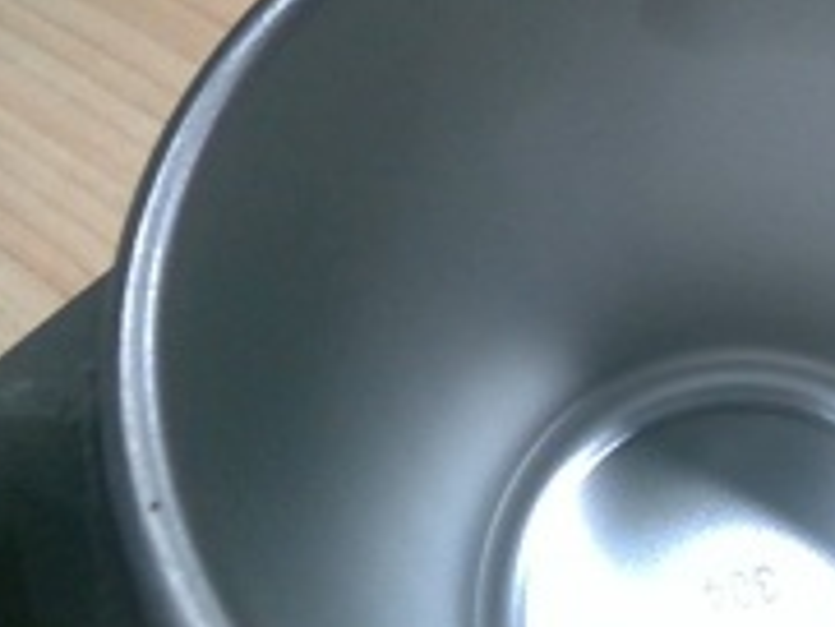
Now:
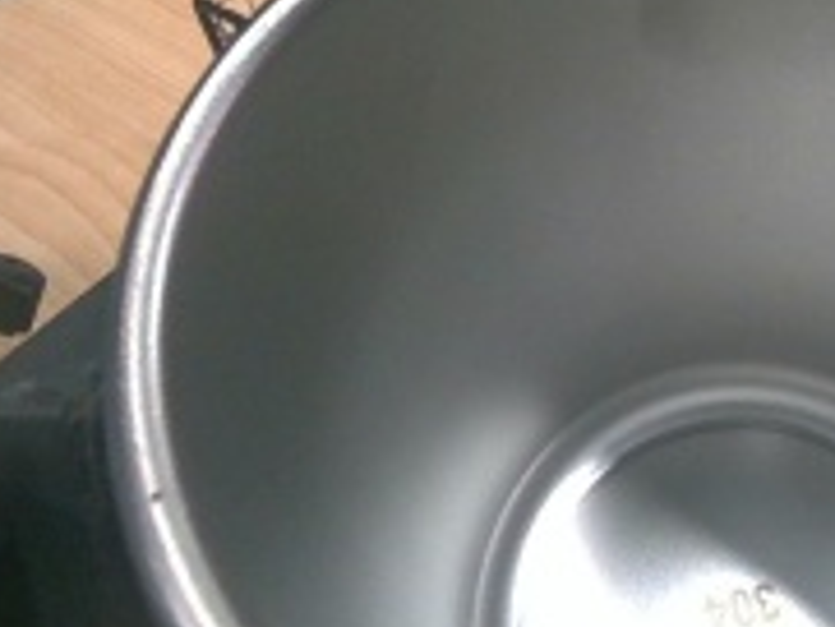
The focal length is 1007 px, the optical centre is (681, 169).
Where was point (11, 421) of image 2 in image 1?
on the gripper
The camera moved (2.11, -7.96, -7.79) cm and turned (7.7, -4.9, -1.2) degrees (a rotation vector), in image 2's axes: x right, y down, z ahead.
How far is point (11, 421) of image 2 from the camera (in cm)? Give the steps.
Match in image 1: it moves with the camera, so can't triangulate
Depth by eye ≈ 6.3 cm
